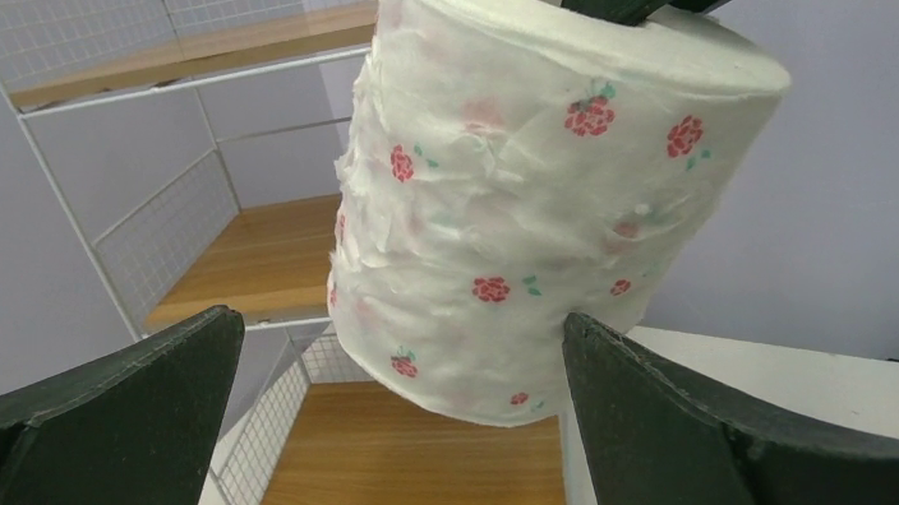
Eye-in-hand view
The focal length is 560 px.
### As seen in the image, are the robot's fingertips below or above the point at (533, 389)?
In the image, the robot's fingertips are above the point at (533, 389).

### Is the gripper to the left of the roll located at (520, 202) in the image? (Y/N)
Y

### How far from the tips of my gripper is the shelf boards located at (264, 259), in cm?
Looks like 31.9 cm.

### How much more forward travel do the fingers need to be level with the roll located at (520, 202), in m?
Still 0.005 m.

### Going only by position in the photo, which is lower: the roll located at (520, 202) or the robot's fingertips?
The robot's fingertips are lower in the photo.

